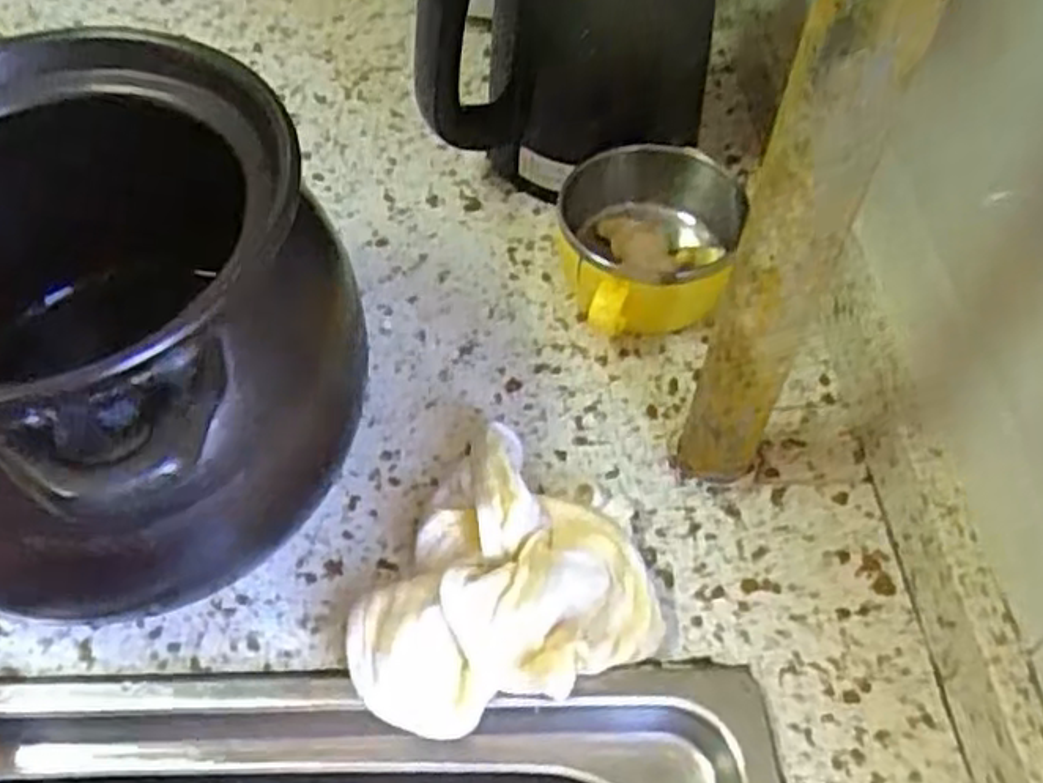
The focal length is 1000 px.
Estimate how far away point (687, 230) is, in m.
0.496
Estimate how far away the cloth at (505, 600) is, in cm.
41.5
